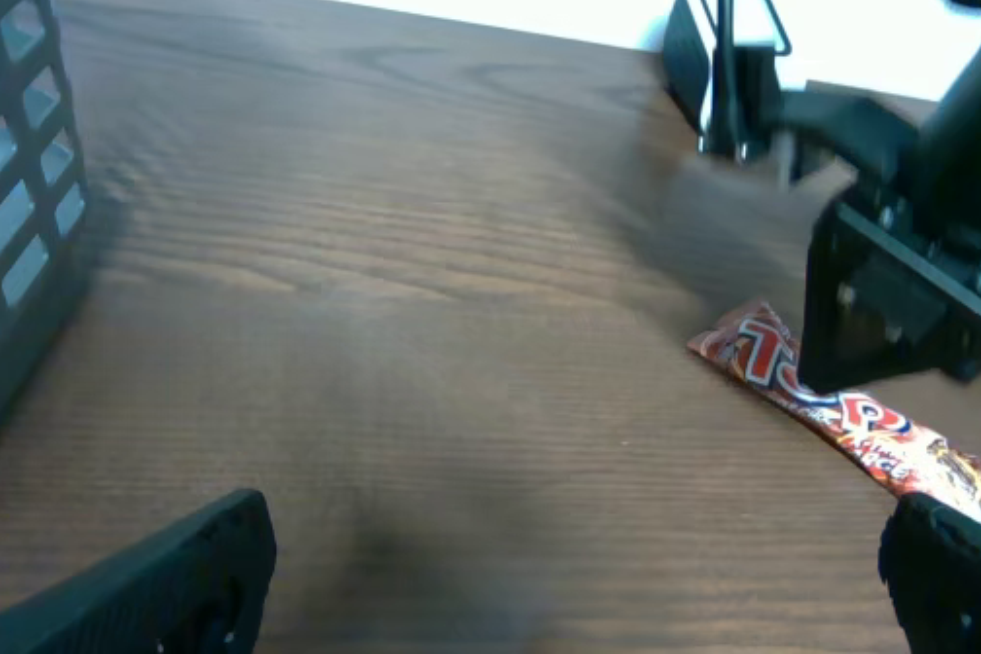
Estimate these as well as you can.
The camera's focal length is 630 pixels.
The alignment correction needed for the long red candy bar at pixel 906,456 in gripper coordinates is 15.6 cm right and 12.1 cm down.
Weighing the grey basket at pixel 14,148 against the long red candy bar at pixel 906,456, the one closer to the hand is the grey basket.
